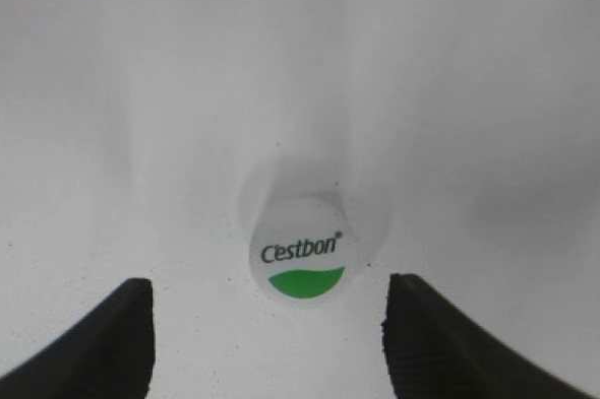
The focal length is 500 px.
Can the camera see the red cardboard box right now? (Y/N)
N.
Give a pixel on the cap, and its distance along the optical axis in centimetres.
[301, 245], 12.6 cm
